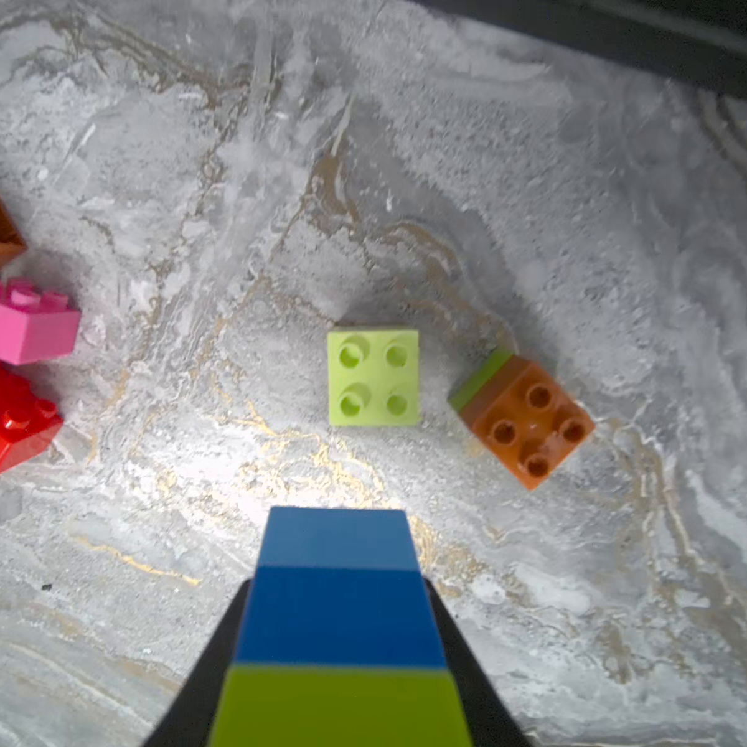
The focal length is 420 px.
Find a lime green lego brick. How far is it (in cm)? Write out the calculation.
Location: (371, 356)
Endpoints: (373, 329), (373, 425)
Size in pixels = 425 - 329 = 96 px
Real size: about 3.2 cm
Distance from the camera = focal length * real size / size in pixels = 420 * 3.2 / 96 = 14.0 cm
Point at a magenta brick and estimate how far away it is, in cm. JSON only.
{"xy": [15, 322], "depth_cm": 15.8}
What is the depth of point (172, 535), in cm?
20.1
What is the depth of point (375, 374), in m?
0.146
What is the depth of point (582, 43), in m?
0.149
